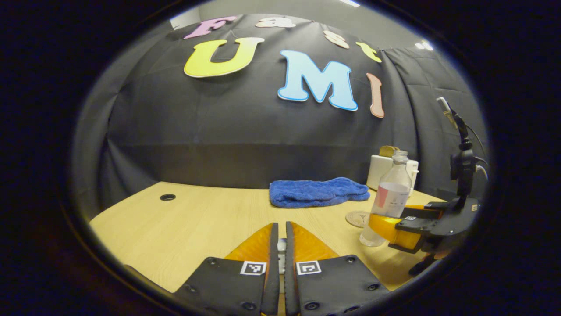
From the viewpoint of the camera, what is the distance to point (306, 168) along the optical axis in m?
0.53

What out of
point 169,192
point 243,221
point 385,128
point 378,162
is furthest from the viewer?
point 385,128

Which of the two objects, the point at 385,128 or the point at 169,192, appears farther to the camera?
the point at 385,128

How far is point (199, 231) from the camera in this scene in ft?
0.74

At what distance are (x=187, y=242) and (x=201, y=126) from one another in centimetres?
44.7

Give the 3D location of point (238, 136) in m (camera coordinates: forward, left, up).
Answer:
(0.481, 0.152, 0.102)

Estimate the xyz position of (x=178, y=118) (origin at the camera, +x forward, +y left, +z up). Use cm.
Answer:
(42.9, 41.0, 19.7)

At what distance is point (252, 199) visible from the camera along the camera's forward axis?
43.6 centimetres

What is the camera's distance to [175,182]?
0.48m

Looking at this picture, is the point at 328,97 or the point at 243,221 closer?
the point at 243,221

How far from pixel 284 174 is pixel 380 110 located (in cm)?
58.9

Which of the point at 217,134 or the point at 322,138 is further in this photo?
the point at 322,138

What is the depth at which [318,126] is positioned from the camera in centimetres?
50.8

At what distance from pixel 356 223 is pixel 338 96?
53.5 centimetres

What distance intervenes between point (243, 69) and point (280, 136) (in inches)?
14.23

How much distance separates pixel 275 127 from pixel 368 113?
43.6cm

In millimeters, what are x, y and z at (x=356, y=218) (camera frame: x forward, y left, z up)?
(301, -200, -169)

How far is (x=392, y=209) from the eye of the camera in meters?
0.15

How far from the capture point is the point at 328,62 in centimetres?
47.0

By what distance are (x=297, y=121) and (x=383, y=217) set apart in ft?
1.45

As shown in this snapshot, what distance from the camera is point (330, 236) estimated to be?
243 millimetres

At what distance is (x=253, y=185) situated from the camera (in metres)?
0.52

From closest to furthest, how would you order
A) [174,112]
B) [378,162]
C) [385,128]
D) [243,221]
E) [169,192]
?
[243,221]
[169,192]
[174,112]
[378,162]
[385,128]
